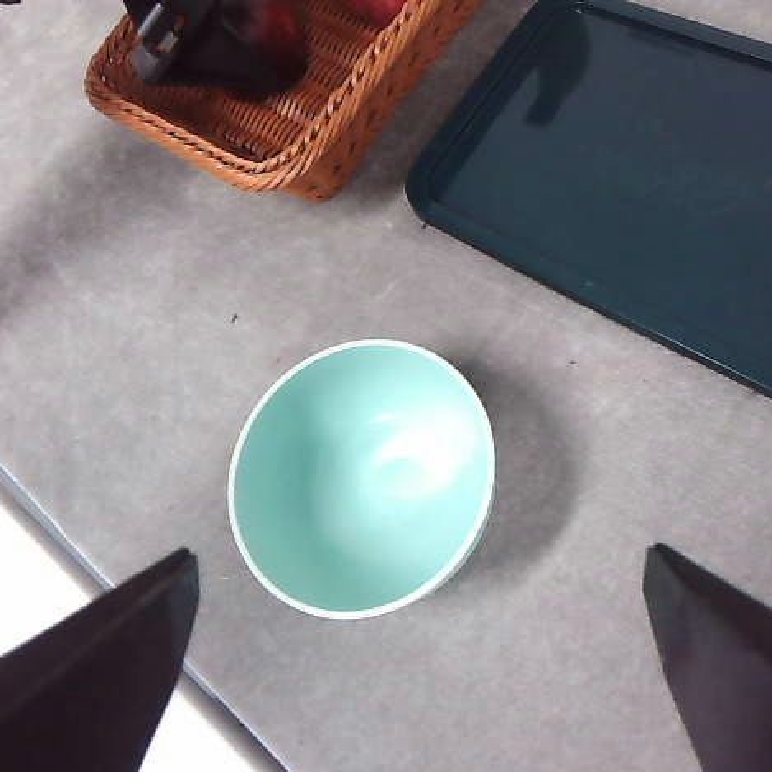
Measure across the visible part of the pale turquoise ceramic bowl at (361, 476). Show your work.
Actual span ≈ 11.9 cm
Edges: (361, 339), (361, 618)
Span in pixels = 618 − 339 = 279 px
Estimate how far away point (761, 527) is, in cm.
30.6
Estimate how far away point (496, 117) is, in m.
0.419
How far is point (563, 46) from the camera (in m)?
0.420
